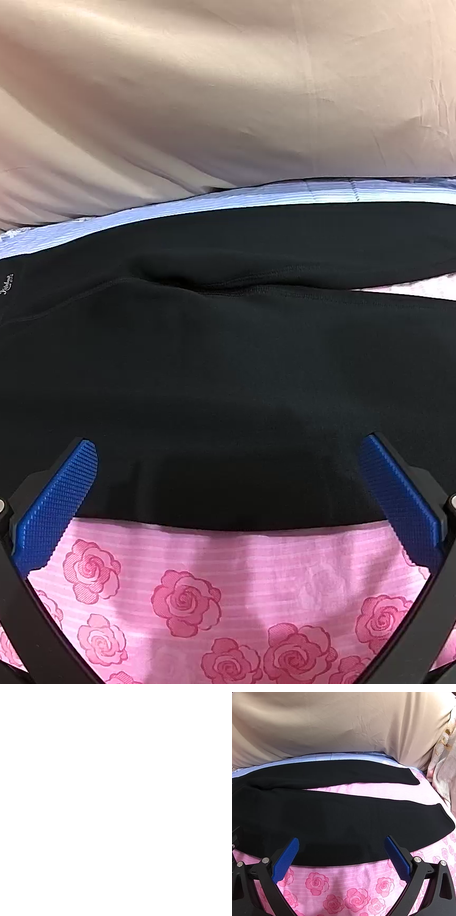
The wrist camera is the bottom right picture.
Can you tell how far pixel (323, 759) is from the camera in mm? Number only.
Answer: 435
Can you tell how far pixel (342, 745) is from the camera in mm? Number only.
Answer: 404
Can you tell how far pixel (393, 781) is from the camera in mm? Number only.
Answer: 343
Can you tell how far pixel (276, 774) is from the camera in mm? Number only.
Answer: 285
